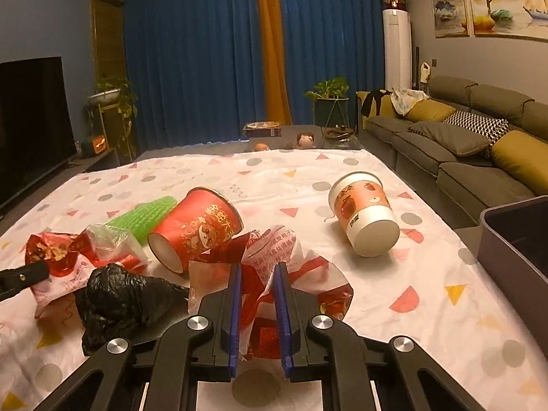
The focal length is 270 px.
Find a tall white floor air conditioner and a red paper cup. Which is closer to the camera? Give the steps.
Tall white floor air conditioner: pixel (396, 19), depth ≈ 214.7 cm
Red paper cup: pixel (203, 220), depth ≈ 25.6 cm
Comparison: 25.6 < 214.7
Answer: red paper cup
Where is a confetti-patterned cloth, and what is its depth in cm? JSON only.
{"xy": [426, 290], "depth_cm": 20.3}
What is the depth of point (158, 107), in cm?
294.2
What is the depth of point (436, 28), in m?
1.867
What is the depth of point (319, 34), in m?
2.547
